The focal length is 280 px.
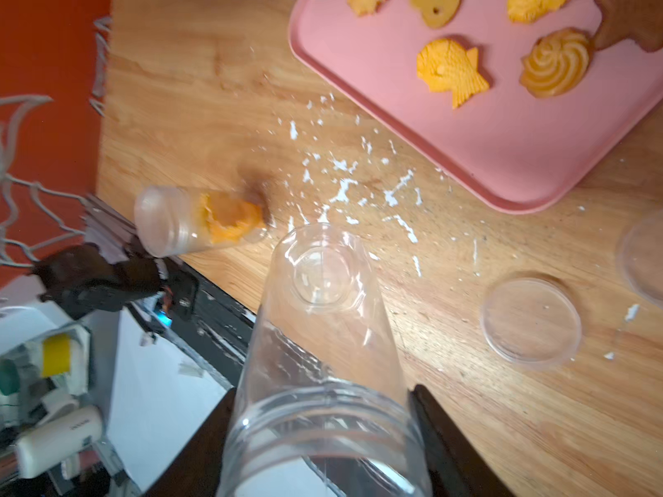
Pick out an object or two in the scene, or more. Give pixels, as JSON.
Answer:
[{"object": "empty clear plastic jar", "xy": [327, 344]}]

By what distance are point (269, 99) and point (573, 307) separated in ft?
1.175

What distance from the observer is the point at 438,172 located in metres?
0.252

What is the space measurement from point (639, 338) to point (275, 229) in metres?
0.334

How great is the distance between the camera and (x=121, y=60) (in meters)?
0.498

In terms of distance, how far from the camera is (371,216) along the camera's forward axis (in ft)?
0.938

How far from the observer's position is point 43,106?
1.664 feet

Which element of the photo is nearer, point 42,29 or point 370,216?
point 370,216

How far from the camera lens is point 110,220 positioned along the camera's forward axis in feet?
1.857

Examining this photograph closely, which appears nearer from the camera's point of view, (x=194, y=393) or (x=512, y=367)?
(x=512, y=367)

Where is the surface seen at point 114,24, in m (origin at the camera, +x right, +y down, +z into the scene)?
(-0.402, -0.386, 0.500)

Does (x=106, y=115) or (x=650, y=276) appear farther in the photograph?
(x=106, y=115)

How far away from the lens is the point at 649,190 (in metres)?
0.187

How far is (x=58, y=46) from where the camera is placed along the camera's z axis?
495 millimetres

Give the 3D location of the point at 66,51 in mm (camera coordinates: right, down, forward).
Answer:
(-496, -345, 506)

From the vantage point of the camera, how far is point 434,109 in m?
0.245

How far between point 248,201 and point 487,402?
312 mm

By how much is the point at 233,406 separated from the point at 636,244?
0.265 meters
